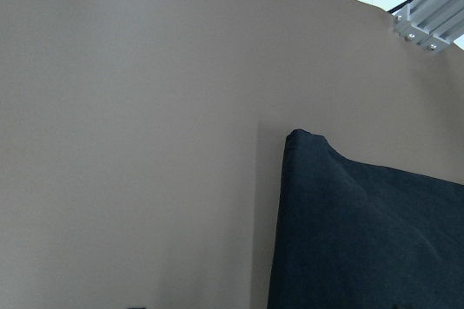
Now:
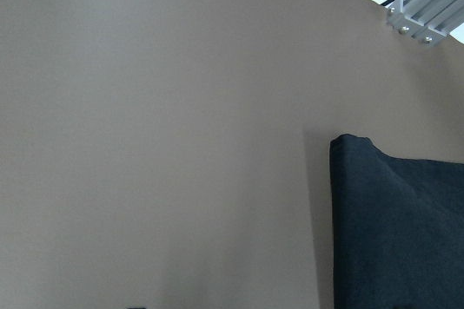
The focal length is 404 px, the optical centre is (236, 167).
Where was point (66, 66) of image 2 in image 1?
[89, 63]
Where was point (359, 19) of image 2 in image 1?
[367, 26]
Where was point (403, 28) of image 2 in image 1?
[409, 35]
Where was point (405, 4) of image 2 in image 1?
[412, 12]
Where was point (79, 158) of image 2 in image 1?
[101, 151]
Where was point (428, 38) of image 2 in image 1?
[433, 46]
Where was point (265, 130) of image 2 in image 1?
[275, 130]
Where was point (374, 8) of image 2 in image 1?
[382, 15]
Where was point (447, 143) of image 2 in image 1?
[449, 147]
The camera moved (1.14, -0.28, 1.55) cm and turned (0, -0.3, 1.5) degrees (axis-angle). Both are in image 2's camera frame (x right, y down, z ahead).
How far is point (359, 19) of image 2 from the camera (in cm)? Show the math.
In image 1: (367, 26)
Lens distortion: small
Without the rotation = (367, 26) rotated by (0, 0.3, -1.5) degrees = (366, 22)
Disparity in x = 366 - 359 = 7 px, too small to triangulate
Depth by eye ≈ 44.3 cm
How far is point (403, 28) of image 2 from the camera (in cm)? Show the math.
In image 1: (409, 35)
Lens distortion: small
Without the rotation = (409, 35) rotated by (0, 0.3, -1.5) degrees = (408, 30)
Disparity in x = 408 - 403 = 5 px, too small to triangulate
Depth by eye ≈ 45.0 cm
